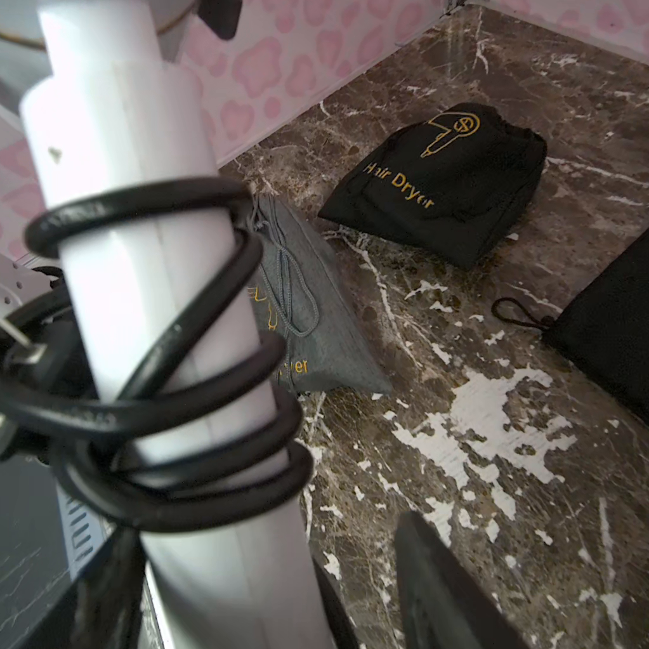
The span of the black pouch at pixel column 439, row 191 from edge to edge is 0.163m.
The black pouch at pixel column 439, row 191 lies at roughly 0.443m from the camera.
